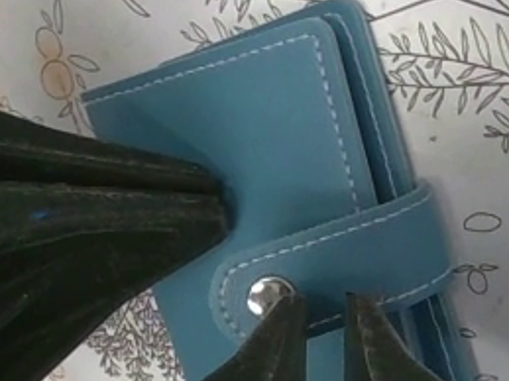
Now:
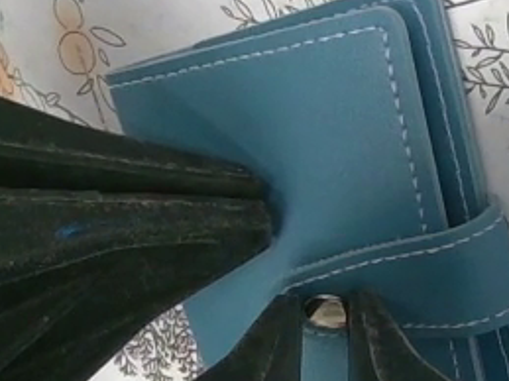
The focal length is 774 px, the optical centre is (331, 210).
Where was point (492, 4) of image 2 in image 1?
[405, 16]
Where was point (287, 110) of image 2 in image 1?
[236, 116]
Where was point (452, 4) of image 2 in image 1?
[373, 18]
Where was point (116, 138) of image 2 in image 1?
[84, 139]
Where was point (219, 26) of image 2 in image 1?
[179, 48]
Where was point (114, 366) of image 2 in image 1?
[100, 368]
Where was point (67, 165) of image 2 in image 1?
[43, 164]
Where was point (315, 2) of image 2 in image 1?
[259, 22]
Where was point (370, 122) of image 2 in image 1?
[306, 121]
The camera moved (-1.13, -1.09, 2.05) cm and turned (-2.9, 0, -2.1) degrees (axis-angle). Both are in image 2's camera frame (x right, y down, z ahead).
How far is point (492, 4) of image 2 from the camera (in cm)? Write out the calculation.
Same point in image 1: (405, 16)
Lens distortion: small
Corrected for the turn = (405, 16) rotated by (2.9, 0, 2.1) degrees = (414, -23)
Parallax in x = 414 − 492 = -78 px
Pixels from centre = 414 − 331 = 83 px
Depth = (focal length × move right − pixels from centre × move ahead) ÷ parallax = (774 × (-1.13) − 83 × 2.05) ÷ (-78) = (-874.62 − 170.15) ÷ (-78) = -1044.77 ÷ (-78) = 13.4 cm
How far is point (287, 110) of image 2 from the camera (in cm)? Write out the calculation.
Same point in image 1: (236, 116)
Lens distortion: small
Corrected for the turn = (236, 116) rotated by (2.9, 0, 2.1) degrees = (240, 73)
Parallax in x = 240 − 287 = -47 px
Pixels from centre = 240 − 331 = -91 px
Depth = (focal length × move right − pixels from centre × move ahead) ÷ parallax = (774 × (-1.13) − (-91) × 2.05) ÷ (-47) = (-874.62 − (-186.55)) ÷ (-47) = -688.07 ÷ (-47) = 14.6 cm
